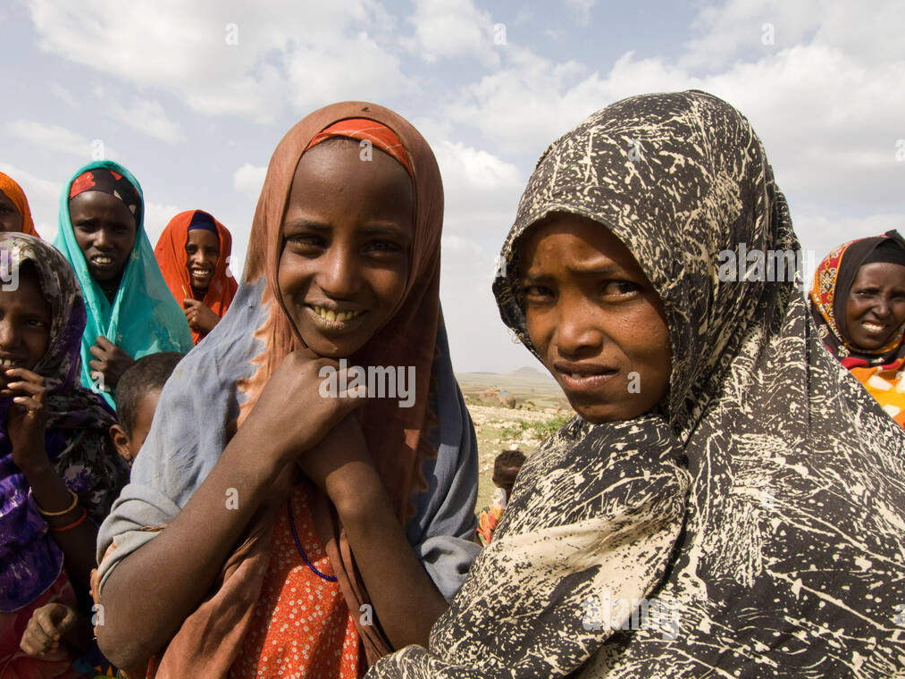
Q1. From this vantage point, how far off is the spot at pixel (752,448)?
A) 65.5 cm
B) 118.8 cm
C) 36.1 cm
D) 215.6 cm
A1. A)

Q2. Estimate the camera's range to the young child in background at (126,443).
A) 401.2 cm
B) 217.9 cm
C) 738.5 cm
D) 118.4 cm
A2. D)

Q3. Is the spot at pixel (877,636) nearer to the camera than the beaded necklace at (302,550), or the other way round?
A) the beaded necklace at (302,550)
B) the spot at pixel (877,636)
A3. B)

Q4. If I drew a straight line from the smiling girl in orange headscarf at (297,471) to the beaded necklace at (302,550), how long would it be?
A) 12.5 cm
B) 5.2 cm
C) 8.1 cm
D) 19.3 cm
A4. C)

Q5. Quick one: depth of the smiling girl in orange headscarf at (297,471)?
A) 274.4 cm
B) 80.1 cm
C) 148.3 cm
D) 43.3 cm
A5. B)

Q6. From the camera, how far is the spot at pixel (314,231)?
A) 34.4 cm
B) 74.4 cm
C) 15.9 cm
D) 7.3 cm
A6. B)

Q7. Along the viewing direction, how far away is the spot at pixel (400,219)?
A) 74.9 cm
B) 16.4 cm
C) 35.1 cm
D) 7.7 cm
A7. A)

